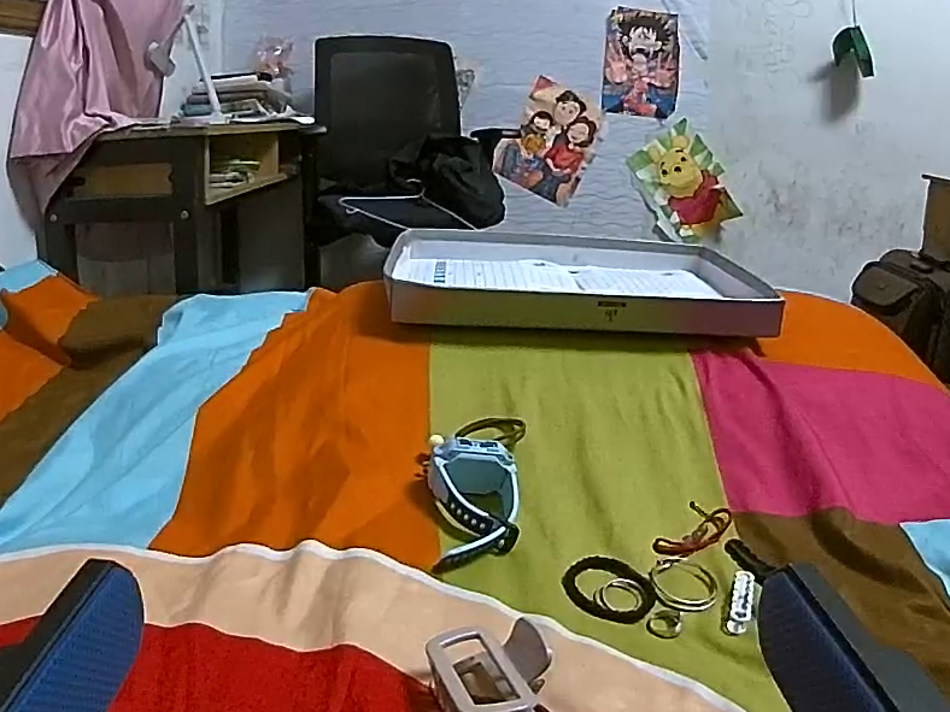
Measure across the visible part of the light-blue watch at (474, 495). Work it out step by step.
True size ≈ 5.8 cm
Edges: (432, 495), (520, 495)
Size in the image = 520 - 432 = 88 px
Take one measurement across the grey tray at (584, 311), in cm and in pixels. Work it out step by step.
True size ≈ 38.1 cm
Edges: (383, 275), (782, 291)
Size in the image = √((782 - 383)² + (291 - 275)²) = 399 px
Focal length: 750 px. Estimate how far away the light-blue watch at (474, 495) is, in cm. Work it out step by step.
Depth = focal length × true size / size in the image = 750 × 5.8 / 88 = 49.4 cm
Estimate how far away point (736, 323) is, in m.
0.61
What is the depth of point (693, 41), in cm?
225.5
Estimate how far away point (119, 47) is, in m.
1.55
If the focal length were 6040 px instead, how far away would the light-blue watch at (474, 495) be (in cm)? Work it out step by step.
Depth = focal length × true size / size in the image = 6040 × 5.8 / 88 = 398.1 cm
